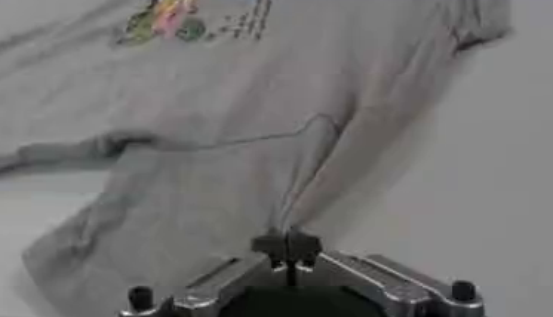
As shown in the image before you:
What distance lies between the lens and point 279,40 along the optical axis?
1.222ft

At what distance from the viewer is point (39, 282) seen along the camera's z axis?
0.245 meters

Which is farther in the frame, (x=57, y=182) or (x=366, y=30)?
(x=366, y=30)

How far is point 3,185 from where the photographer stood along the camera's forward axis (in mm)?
318

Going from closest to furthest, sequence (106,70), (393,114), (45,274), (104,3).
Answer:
(45,274) → (393,114) → (106,70) → (104,3)

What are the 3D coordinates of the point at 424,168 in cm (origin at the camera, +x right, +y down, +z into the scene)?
(7.6, 0.5, 25.1)

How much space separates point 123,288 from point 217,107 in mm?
136

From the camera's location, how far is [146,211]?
0.267 metres

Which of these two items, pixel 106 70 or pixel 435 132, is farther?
pixel 106 70

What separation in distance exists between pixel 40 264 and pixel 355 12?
27.9 cm

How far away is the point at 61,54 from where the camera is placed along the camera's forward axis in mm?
440

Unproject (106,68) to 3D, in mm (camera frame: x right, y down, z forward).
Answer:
(-140, -74, 400)

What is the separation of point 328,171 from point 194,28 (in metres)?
0.220

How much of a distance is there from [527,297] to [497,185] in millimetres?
59

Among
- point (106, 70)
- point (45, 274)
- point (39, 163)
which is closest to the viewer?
point (45, 274)

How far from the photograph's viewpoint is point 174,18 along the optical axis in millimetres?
442

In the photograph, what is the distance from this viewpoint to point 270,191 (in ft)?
0.850

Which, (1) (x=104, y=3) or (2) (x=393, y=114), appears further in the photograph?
(1) (x=104, y=3)

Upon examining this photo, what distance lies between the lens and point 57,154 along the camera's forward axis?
321 mm

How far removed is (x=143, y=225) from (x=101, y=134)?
9.0 cm

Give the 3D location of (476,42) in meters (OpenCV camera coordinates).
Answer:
(0.131, -0.076, 0.320)

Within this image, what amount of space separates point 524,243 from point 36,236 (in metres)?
0.250

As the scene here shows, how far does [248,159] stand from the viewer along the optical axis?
281mm
